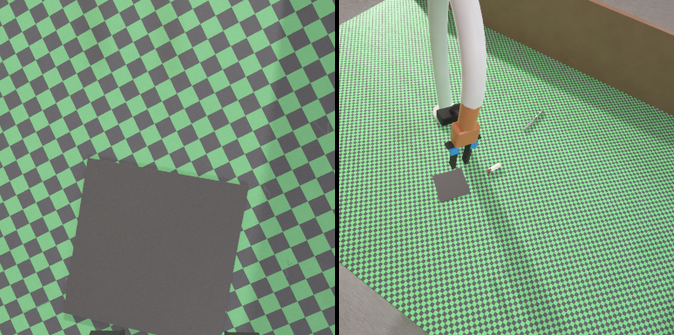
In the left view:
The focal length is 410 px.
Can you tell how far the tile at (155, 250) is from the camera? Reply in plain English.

Maybe 22.6 centimeters.

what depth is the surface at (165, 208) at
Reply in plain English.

Roughly 22.5 centimeters.

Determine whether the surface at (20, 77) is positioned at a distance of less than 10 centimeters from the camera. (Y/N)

N

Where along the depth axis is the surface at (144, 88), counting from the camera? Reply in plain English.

22.9 centimeters or so.

